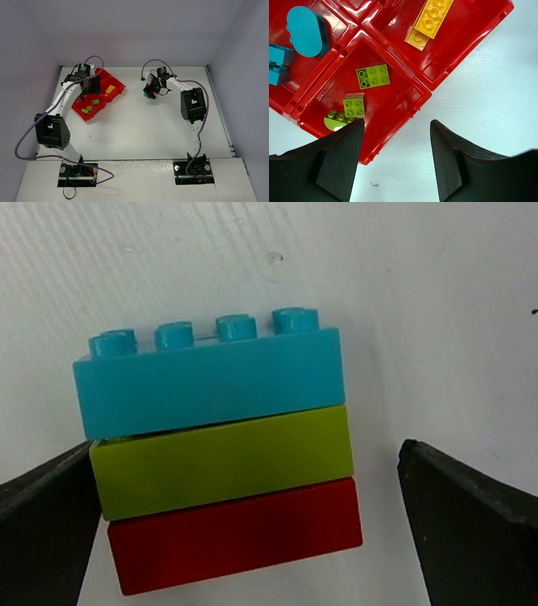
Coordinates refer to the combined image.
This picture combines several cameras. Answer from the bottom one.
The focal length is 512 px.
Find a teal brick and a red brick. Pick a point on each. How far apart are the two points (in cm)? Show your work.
Teal brick: at (210, 381), depth ~ 12.1 cm
Red brick: at (235, 535), depth ~ 12.9 cm
Offset in the image plane ~ 3.9 cm
Depth offset = 12.9 - 12.1 = 0.8 cm
Total distance = sqrt(offset in the image plane**2 + depth offset**2) = sqrt(3.9**2 + 0.8**2) = 4.0 cm
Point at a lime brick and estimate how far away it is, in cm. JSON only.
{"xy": [223, 457], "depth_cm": 12.5}
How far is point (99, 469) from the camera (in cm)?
12.2
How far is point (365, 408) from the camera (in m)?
0.159
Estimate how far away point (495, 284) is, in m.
0.157
